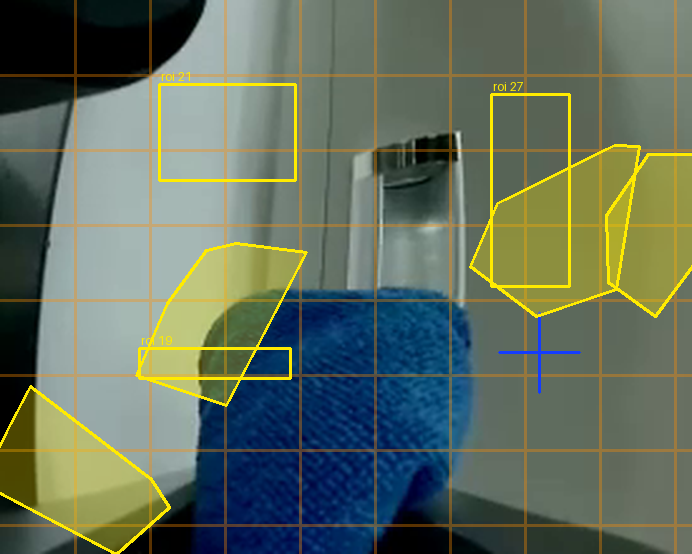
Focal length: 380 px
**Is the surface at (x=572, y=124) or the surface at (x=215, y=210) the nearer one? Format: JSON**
{"result": "surface at (x=572, y=124)"}

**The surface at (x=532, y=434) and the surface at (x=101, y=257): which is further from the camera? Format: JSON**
{"result": "surface at (x=101, y=257)"}

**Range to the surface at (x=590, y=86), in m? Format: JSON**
{"result_m": 0.105}

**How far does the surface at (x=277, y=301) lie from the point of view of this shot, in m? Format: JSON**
{"result_m": 0.085}

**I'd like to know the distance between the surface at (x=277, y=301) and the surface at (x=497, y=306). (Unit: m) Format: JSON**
{"result_m": 0.070}

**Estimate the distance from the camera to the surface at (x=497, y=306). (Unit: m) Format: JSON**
{"result_m": 0.116}

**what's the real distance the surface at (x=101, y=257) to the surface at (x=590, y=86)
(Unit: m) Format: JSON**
{"result_m": 0.181}

